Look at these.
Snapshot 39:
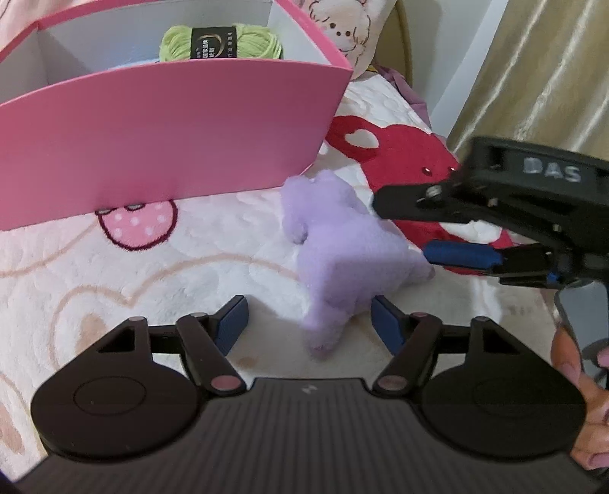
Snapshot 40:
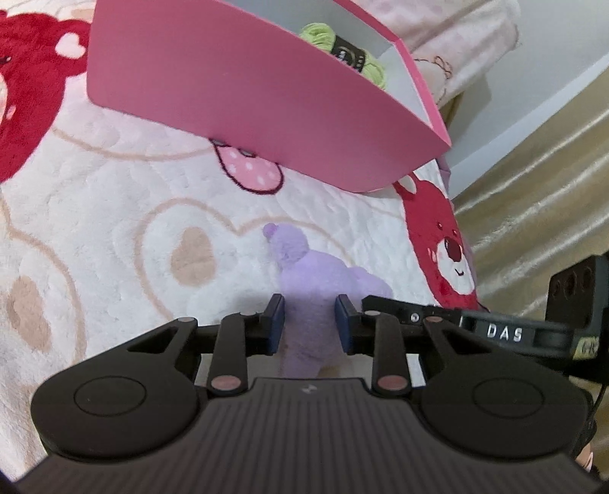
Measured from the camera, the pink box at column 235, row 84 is 148 millimetres away.
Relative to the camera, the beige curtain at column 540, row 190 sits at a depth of 518 millimetres.
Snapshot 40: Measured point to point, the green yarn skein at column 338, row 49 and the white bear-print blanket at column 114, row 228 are 283 millimetres apart.
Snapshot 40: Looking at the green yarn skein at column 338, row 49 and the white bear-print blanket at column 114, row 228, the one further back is the green yarn skein.
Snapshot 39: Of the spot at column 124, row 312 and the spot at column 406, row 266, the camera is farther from the spot at column 406, row 266.
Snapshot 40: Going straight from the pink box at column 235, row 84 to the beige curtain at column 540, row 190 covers 719 millimetres.
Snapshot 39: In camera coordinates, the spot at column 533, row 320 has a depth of 210 millimetres.
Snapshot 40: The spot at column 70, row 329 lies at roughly 109 millimetres from the camera.
